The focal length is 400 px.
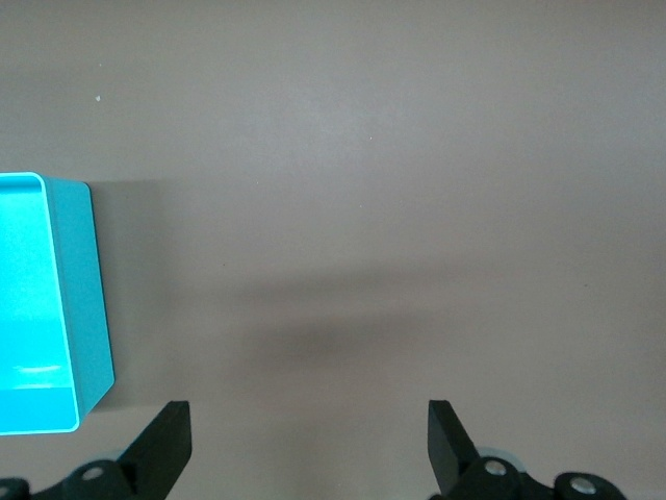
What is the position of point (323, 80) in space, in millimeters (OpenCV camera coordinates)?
(-17, -230, 532)

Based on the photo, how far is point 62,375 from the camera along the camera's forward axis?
1.954 feet

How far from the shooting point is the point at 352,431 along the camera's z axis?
614 mm

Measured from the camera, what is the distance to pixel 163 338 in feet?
1.930

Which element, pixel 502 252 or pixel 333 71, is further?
pixel 502 252

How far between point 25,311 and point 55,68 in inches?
13.48

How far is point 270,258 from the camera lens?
570 millimetres

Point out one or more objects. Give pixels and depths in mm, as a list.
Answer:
- bin (95, 293): 554 mm

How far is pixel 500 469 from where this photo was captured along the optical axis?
103 mm

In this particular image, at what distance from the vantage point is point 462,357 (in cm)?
59.6

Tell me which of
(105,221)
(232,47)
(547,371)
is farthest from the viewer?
(547,371)

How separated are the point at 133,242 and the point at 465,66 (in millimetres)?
513

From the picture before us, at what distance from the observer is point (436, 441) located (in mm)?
140

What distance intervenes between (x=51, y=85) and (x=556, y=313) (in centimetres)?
76.7

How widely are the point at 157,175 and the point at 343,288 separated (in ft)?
0.987

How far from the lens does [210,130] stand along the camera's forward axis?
1.776ft

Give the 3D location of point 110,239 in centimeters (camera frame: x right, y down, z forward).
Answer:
(-31.7, -2.2, 56.4)

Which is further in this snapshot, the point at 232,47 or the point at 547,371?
the point at 547,371
